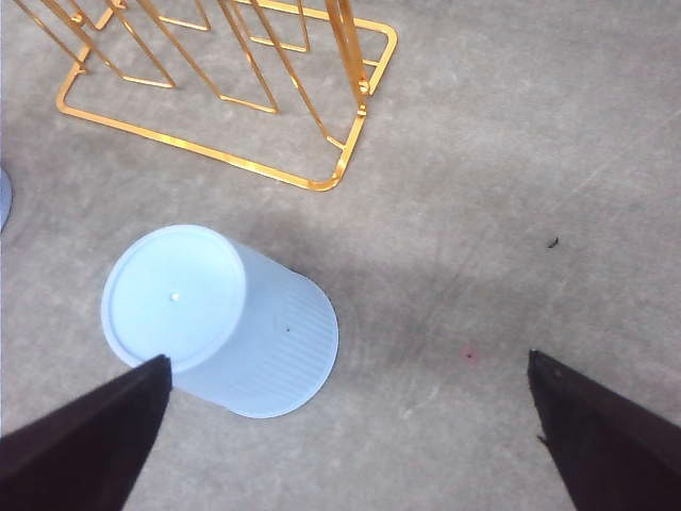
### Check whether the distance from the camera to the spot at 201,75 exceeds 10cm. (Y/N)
Y.

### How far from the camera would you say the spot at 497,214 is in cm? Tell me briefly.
Its depth is about 27.8cm.

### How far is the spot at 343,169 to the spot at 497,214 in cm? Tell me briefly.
Somewhere around 9.7cm.

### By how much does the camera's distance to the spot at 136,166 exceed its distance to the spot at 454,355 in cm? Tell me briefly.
It's 7.1cm farther away.

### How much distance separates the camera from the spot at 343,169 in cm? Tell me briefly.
Somewhere near 30.1cm.

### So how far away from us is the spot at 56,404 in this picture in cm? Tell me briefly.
Around 28.4cm.

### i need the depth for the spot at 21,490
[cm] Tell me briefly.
Depth: 6.7cm.

